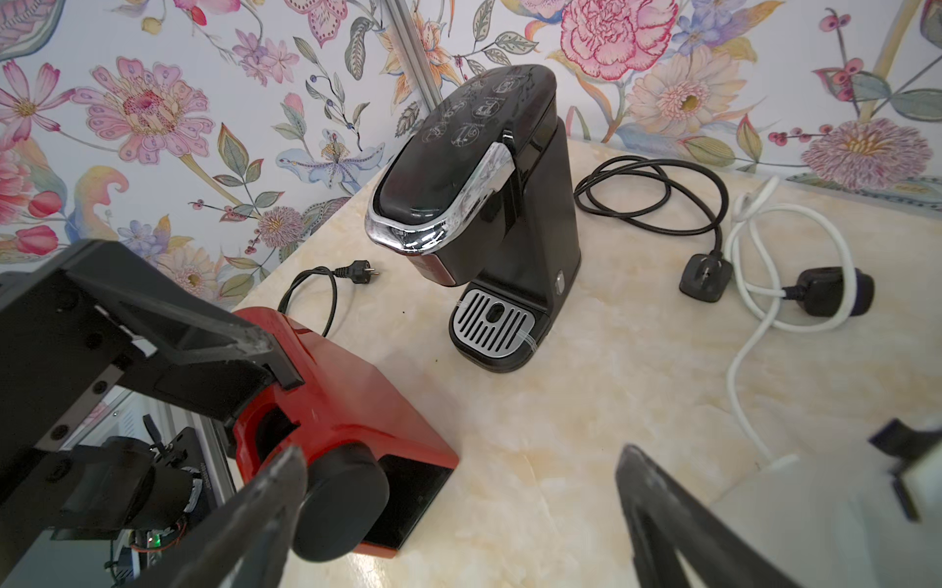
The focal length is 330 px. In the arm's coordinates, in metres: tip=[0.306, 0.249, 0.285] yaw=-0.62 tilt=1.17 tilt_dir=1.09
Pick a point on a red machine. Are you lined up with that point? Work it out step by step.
Red machine: at (338, 413)
Going straight down, the gripper lands at: (558, 538)
Offset right in the image ≈ -0.112 m
Offset up in the image ≈ 0.053 m
Image right, in the arm's axes = (cos(yaw), sin(yaw)) = (cos(-0.62), sin(-0.62)) = (0.814, -0.581)
Image up, in the arm's axes = (-sin(yaw), cos(yaw)) = (0.581, 0.814)
Move = offset right · image right + offset up · image up = -0.112 · (0.814, -0.581) + 0.053 · (0.581, 0.814) = (-0.060, 0.108) m
New position = tip + move = (0.306, 0.249) + (-0.060, 0.108) = (0.246, 0.357) m
Length of the move = √((-0.060)² + 0.108²) = 0.124 m
Lined up (within 0.02 m)? 0.124 ≥ 0.02, so no
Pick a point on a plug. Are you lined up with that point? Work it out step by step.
Plug: at (708, 272)
Going straight down, the gripper lands at: (558, 538)
Offset right in the image ≈ 0.196 m
Offset up in the image ≈ 0.210 m
Image right, in the arm's axes = (cos(yaw), sin(yaw)) = (cos(-0.62), sin(-0.62)) = (0.814, -0.581)
Image up, in the arm's axes = (-sin(yaw), cos(yaw)) = (0.581, 0.814)
Move = offset right · image right + offset up · image up = 0.196 · (0.814, -0.581) + 0.210 · (0.581, 0.814) = (0.282, 0.057) m
New position = tip + move = (0.306, 0.249) + (0.282, 0.057) = (0.588, 0.306) m
Length of the move = √(0.282² + 0.057²) = 0.288 m
Lined up (within 0.02 m)? 0.288 ≥ 0.02, so no
